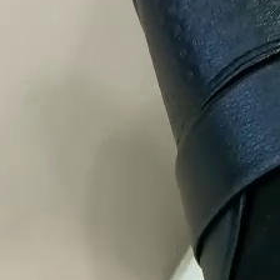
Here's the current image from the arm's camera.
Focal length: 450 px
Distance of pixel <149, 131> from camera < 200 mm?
no

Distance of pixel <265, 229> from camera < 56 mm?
no

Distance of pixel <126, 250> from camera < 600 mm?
yes

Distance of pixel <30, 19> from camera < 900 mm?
yes

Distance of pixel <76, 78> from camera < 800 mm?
yes

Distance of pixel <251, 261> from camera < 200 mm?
yes

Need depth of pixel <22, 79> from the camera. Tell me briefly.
The estimated depth of pixel <22, 79> from the camera is 399 mm.

